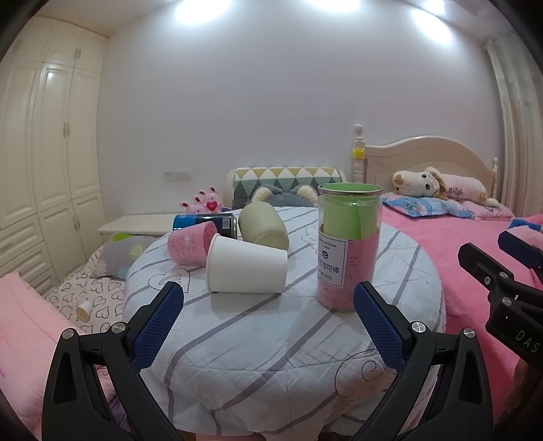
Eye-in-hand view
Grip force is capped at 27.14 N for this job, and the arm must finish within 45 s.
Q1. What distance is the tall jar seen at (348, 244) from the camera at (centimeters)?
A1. 18.5 centimeters

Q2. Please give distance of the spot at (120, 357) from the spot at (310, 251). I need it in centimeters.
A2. 33.3 centimeters

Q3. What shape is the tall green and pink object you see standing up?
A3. An upright cylinder

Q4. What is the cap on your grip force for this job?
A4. My grip force is capped at 27.14 N.

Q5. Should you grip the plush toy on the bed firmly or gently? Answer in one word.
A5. Gently

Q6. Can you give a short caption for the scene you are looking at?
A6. Assorted objects in a pink bedroom

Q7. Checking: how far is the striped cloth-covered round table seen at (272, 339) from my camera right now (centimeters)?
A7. 17.4 centimeters

